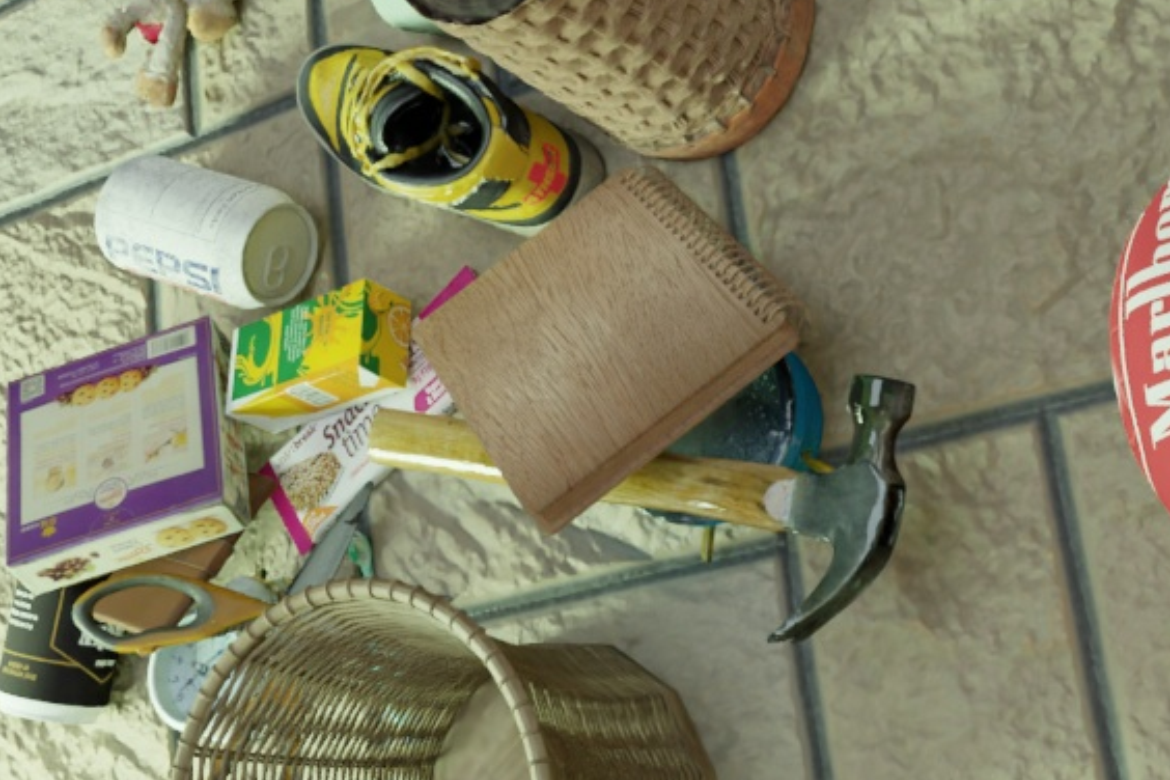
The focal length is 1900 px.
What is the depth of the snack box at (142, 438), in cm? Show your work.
Edges: (5, 529), (243, 450)
Actual size ≈ 15.6 cm
Size in pixels = √((243 - 5)² + (529 - 450)²) = 251 px
Depth = focal length × actual size / size in pixels = 1900 × 15.6 / 251 = 118.1 cm
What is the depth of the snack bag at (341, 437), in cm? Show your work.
Edges: (475, 277), (273, 483)
Actual size ≈ 17.5 cm
Size in pixels = √((475 - 273)² + (483 - 277)²) = 289 px
Depth = focal length × actual size / size in pixels = 1900 × 17.5 / 289 = 115.1 cm
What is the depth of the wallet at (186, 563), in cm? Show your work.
Edges: (93, 615), (273, 484)
Actual size ≈ 13.8 cm
Size in pixels = √((273 - 93)² + (615 - 484)²) = 223 px
Depth = focal length × actual size / size in pixels = 1900 × 13.8 / 223 = 117.6 cm
